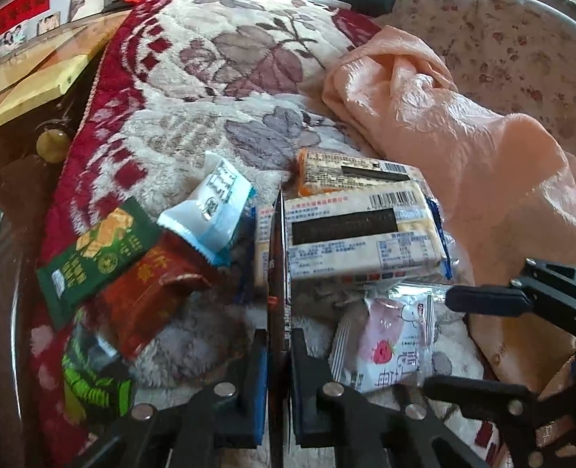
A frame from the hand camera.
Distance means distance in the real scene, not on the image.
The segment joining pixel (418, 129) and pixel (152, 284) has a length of 28 cm.
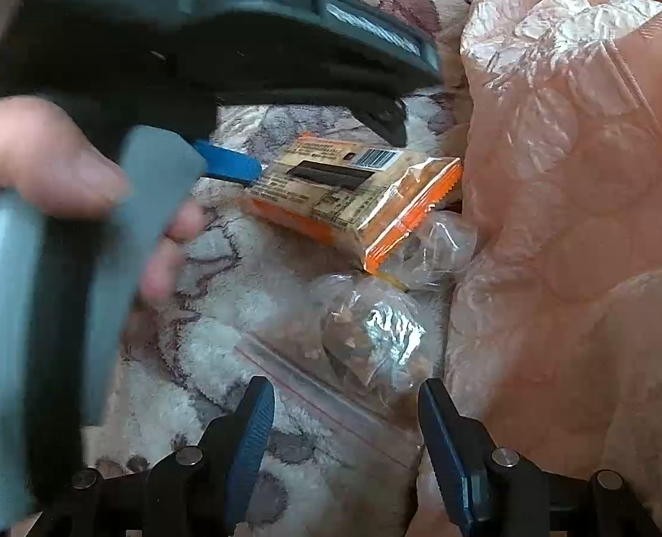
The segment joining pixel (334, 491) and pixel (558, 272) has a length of 13 cm.
